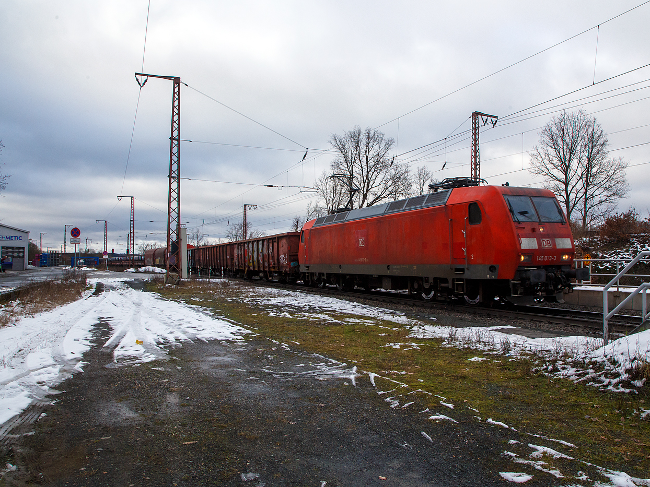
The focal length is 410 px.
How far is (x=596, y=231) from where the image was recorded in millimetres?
27406

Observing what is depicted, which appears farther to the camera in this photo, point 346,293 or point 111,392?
point 346,293

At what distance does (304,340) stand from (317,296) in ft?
28.3

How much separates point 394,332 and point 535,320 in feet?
13.5

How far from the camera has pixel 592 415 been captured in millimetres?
3661

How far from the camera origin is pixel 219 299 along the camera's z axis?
14522mm

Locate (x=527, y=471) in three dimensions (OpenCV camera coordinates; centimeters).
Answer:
(136, 153, 273)

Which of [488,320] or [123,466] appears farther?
[488,320]

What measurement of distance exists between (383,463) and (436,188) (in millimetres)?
11420

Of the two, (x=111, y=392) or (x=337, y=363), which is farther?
(x=337, y=363)

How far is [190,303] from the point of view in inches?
535

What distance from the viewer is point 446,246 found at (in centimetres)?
1171

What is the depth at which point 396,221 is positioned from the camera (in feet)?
45.9

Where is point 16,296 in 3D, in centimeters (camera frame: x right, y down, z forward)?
(-1035, 180, 1434)

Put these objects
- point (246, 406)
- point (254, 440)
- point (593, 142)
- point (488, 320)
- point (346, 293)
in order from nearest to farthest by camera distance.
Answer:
point (254, 440), point (246, 406), point (488, 320), point (346, 293), point (593, 142)

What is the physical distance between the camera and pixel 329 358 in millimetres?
5880

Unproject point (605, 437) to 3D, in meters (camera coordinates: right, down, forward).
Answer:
(2.24, 1.55, 3.22)

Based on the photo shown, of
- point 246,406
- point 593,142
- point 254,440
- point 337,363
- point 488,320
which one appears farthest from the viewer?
point 593,142

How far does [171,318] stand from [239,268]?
21.5m

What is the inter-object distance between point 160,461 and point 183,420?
0.74m

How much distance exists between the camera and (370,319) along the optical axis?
9.80m

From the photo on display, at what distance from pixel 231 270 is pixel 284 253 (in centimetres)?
1146

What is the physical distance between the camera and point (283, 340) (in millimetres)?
7262
